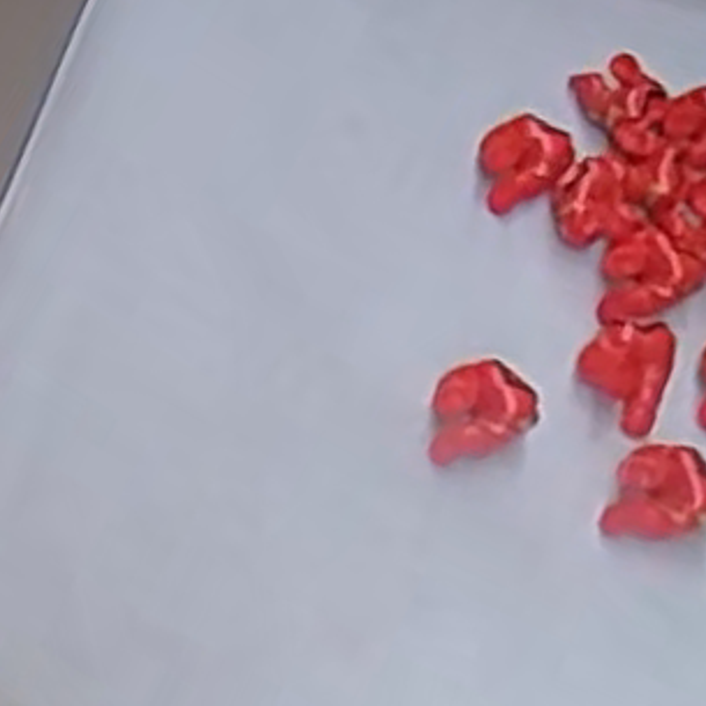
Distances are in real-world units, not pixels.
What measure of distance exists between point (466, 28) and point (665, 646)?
0.154m

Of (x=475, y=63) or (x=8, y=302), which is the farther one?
(x=475, y=63)

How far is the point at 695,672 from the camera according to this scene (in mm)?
297

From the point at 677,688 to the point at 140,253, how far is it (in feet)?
0.459

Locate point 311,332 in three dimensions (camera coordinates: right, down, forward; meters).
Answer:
(-0.009, -0.005, 0.318)

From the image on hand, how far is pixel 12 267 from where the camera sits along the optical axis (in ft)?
1.029

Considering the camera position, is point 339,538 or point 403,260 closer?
point 339,538

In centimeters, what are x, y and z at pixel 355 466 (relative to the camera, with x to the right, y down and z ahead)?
(0.0, 2.3, 30.5)

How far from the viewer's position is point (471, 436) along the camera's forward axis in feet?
1.009

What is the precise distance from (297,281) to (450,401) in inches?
1.73

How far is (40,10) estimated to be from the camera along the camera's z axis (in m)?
1.603

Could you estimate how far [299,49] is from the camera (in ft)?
1.162

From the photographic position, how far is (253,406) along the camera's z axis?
306 millimetres

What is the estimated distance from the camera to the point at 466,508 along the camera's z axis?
306 millimetres

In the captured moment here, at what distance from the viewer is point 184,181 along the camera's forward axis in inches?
13.13

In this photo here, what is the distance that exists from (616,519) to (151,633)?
0.098m

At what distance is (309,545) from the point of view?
0.967 ft

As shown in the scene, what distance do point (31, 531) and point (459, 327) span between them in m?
0.103

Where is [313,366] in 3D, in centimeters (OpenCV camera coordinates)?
(-0.9, 0.3, 31.5)

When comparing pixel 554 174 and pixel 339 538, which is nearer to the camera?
pixel 339 538

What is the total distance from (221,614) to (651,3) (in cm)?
19.6
